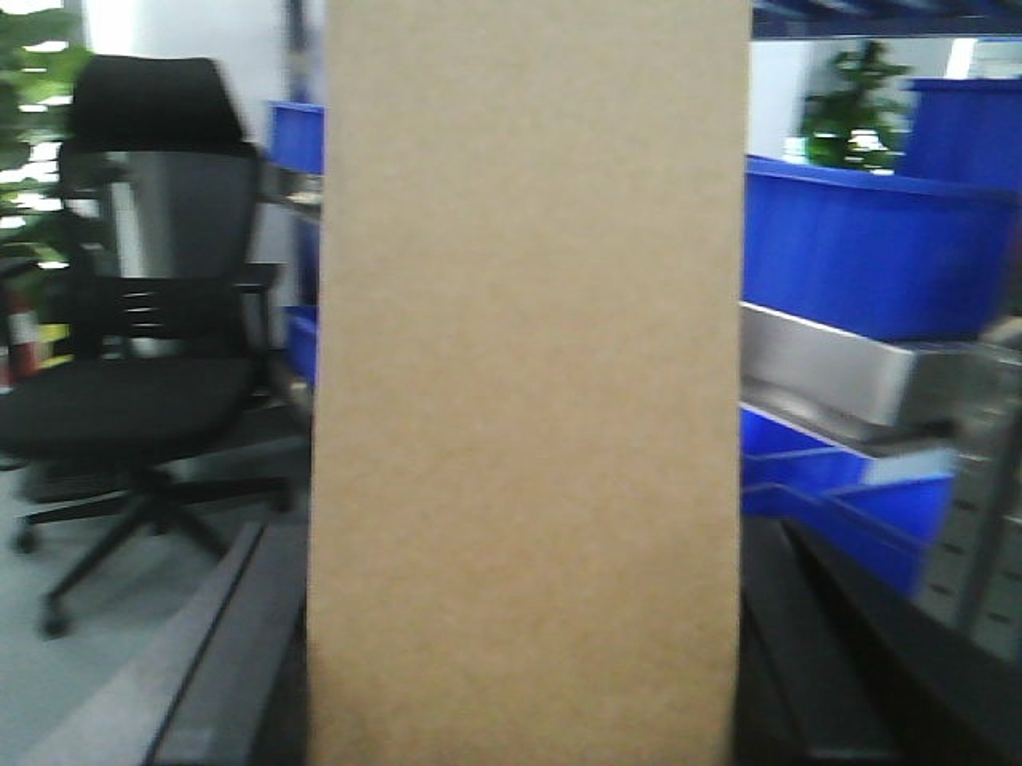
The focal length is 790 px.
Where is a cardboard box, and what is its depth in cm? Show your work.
Position in the image: (527, 319)
Endpoints: (320, 378), (738, 387)
Span in the image = sqrt((738 - 320)^2 + (387 - 378)^2) = 418 px
Physical span: about 4.5 cm
Distance from the camera = focal length * physical span / span in the image = 790 * 4.5 / 418 = 8.5 cm
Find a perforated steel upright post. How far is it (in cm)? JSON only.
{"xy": [974, 560], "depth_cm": 73.3}
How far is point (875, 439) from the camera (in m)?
0.800
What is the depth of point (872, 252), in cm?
80.8
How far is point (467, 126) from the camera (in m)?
0.083
